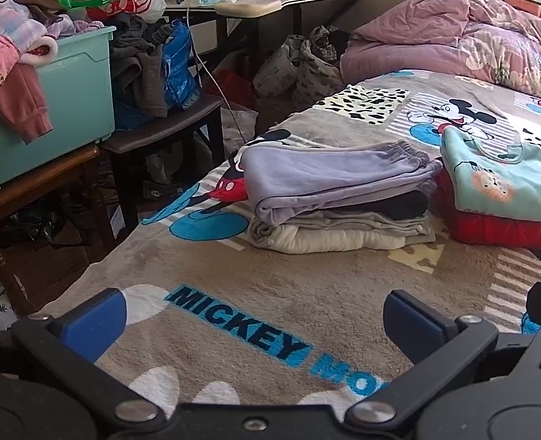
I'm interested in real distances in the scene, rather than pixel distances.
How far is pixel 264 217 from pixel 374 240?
0.158m

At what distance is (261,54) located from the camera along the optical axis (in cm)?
205.8

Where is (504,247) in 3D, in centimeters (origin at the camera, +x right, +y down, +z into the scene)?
(35.3, 4.5, 53.4)

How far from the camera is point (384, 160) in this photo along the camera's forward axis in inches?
23.29

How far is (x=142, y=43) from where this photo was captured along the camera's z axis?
3.352ft

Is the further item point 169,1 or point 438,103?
point 169,1

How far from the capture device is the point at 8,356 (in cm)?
7.7

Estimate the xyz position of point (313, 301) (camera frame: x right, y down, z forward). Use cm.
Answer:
(4.9, 9.3, 45.2)

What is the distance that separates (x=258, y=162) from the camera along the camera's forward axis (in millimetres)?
547

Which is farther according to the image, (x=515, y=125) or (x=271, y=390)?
(x=515, y=125)

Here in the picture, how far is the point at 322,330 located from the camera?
418 mm

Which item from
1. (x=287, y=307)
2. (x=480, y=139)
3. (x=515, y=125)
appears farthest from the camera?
(x=515, y=125)

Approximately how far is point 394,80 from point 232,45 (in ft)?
1.784

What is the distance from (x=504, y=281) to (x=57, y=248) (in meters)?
1.041

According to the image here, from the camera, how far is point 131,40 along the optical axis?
1012 millimetres

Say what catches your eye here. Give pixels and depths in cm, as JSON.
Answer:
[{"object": "blanket", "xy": [254, 284], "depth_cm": 47.5}, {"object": "teal bin", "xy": [76, 100], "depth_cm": 89.3}]

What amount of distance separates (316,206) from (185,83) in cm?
87.7

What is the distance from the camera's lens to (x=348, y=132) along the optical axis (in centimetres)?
82.9
